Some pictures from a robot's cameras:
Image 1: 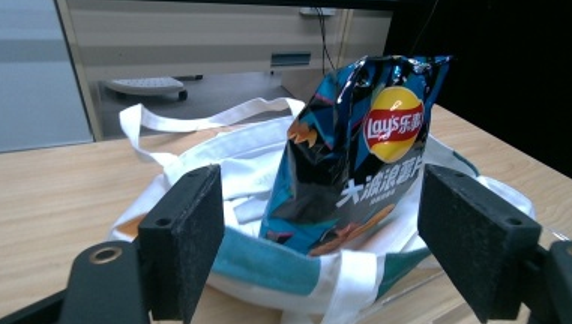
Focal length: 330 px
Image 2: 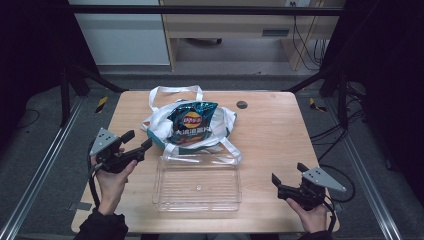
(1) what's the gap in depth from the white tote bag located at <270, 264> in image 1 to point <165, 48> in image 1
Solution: 111.2cm.
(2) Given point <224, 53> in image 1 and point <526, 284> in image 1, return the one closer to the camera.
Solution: Point <526, 284> in image 1.
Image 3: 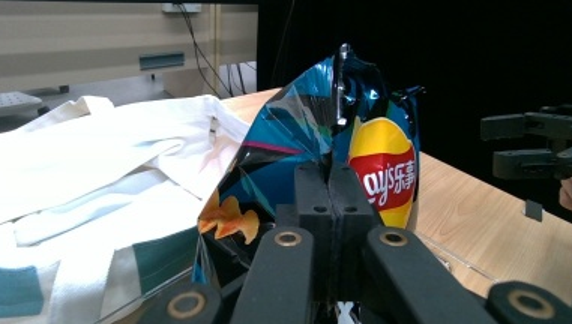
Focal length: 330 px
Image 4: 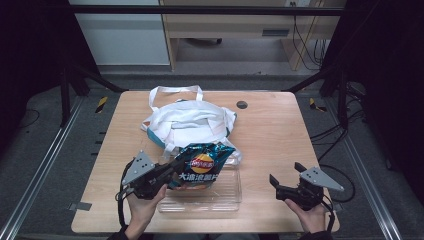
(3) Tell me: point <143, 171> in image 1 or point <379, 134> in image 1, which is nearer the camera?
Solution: Point <379, 134> in image 1.
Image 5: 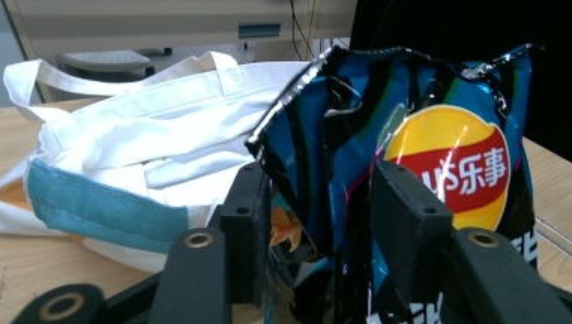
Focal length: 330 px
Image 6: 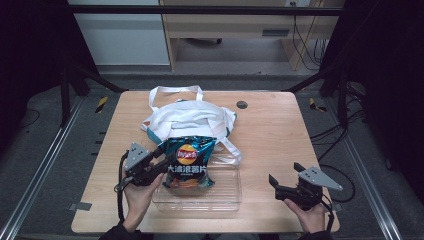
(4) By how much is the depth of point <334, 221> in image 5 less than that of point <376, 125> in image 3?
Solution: 3.0cm.
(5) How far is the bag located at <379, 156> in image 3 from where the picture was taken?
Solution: 12.8cm.
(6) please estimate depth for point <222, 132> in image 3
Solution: 38.7cm.
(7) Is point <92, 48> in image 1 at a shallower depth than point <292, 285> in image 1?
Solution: No.
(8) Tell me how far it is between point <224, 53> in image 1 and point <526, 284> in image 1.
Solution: 147.6cm.
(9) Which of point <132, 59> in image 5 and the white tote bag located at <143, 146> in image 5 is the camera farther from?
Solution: Point <132, 59> in image 5.
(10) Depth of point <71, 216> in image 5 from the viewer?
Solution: 17.3cm.
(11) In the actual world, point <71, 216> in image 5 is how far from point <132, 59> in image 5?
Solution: 175.7cm.
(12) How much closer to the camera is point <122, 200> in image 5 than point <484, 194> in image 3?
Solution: 31.1cm.
